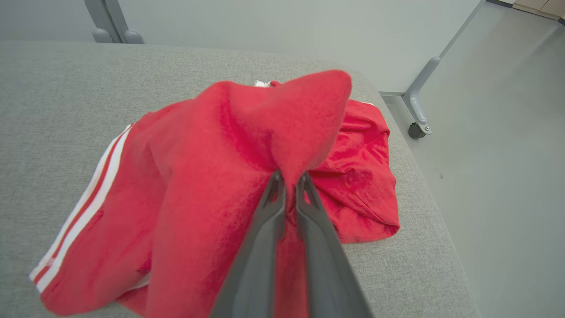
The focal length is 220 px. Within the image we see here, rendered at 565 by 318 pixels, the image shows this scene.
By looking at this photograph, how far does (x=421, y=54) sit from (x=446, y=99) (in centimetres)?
39.1

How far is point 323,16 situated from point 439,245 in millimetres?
582

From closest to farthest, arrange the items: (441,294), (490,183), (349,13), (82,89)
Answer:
1. (441,294)
2. (82,89)
3. (349,13)
4. (490,183)

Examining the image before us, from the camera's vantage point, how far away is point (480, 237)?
24.50 inches

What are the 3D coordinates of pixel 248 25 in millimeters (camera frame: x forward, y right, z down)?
(566, -93, -350)

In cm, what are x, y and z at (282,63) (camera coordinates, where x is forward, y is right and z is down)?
(35.3, -0.3, -15.4)

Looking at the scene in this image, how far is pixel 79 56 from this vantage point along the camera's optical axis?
0.272 m

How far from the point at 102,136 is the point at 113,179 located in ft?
0.225

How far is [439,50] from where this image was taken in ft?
2.283

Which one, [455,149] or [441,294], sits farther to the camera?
[455,149]

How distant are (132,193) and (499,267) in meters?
0.854

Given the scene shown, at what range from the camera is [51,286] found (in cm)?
13.2

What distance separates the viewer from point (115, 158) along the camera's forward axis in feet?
0.611

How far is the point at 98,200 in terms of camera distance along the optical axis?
0.541 ft

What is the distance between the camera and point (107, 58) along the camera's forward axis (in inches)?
10.98

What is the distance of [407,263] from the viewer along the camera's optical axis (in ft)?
0.688

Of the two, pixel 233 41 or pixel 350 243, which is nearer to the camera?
pixel 350 243

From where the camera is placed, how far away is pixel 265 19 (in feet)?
1.835

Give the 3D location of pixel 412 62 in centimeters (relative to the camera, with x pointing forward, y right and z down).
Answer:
(72.6, 43.3, -32.2)

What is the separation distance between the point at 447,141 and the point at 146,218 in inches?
40.96

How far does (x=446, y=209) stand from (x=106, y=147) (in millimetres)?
860

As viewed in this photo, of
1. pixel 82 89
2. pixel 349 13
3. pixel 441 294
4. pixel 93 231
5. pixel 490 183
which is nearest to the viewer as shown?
pixel 93 231

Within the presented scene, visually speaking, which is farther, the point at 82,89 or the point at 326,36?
the point at 326,36
